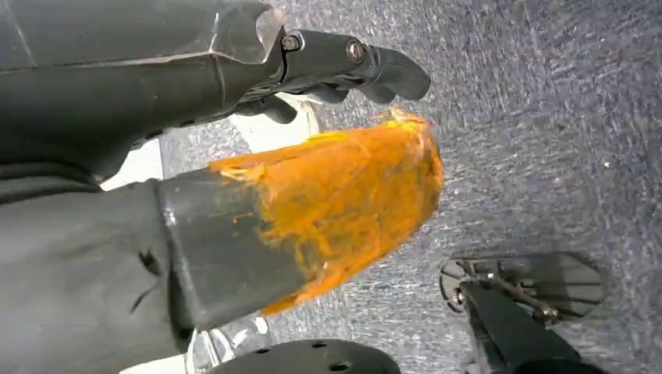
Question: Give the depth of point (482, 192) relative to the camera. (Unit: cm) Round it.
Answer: 51 centimetres

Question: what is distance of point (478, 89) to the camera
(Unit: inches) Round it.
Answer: 20 inches

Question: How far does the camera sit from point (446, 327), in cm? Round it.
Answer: 56 centimetres

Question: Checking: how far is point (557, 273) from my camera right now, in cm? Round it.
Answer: 45 centimetres

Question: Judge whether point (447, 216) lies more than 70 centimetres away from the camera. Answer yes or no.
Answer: no

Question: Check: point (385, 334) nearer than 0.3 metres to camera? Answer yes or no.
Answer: no

